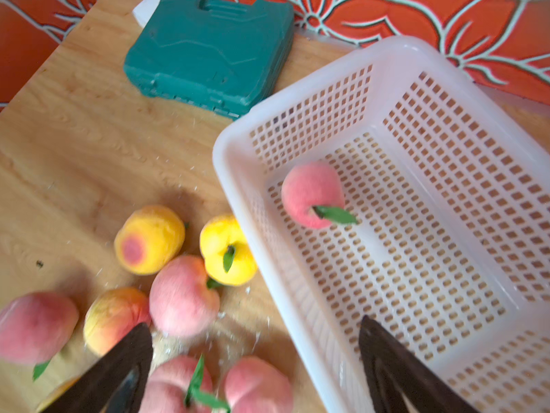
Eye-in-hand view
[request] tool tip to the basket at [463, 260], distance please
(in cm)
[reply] 30.7
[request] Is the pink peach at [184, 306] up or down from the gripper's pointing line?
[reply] down
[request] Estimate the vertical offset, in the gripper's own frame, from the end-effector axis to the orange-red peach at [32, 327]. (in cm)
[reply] 15.1 down
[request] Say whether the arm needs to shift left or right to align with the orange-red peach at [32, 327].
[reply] left
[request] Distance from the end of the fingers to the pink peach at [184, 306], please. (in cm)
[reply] 17.0
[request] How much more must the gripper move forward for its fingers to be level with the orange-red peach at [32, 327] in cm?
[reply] 11.2
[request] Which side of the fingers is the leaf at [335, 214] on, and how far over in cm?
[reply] 8.2 right
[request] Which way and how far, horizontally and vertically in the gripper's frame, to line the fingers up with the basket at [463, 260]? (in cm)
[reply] 24.6 right / 9.3 down
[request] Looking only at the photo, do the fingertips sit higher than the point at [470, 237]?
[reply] no
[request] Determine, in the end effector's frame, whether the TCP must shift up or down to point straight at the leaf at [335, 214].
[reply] down
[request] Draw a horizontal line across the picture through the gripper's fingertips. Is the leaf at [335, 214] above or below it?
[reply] above
